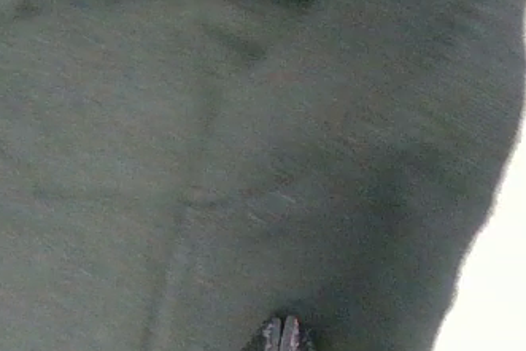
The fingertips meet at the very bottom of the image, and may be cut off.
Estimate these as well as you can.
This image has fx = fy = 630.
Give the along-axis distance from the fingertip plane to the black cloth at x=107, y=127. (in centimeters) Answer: 2.9 cm ahead.
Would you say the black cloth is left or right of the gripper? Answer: That's left.
